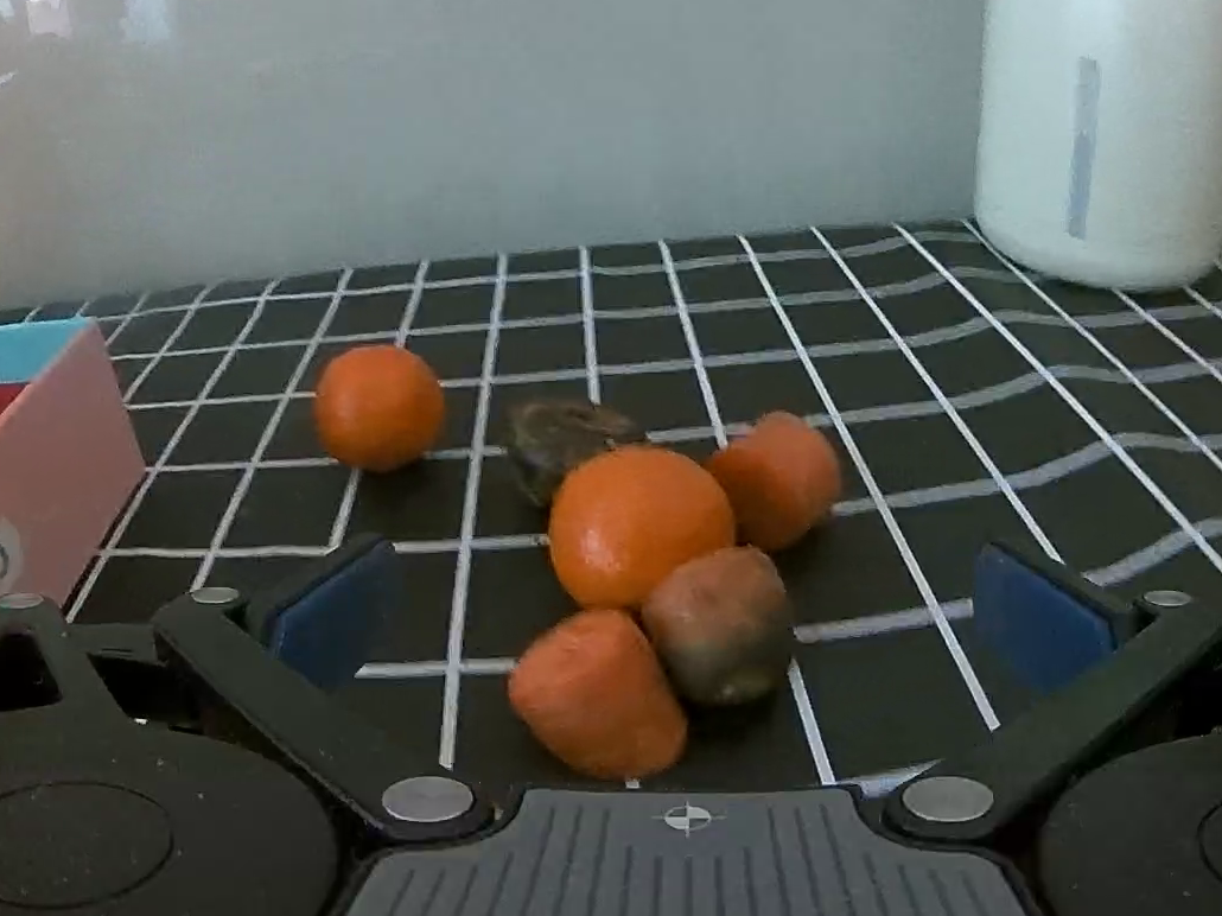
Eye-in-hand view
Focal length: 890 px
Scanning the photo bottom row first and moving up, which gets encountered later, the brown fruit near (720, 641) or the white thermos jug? the white thermos jug
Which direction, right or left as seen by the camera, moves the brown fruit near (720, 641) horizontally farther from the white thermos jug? left
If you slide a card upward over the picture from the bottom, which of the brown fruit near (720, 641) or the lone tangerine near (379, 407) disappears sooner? the brown fruit
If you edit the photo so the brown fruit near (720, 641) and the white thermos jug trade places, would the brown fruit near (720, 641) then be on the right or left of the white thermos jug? right
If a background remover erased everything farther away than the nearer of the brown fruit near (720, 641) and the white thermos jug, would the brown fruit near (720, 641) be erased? no
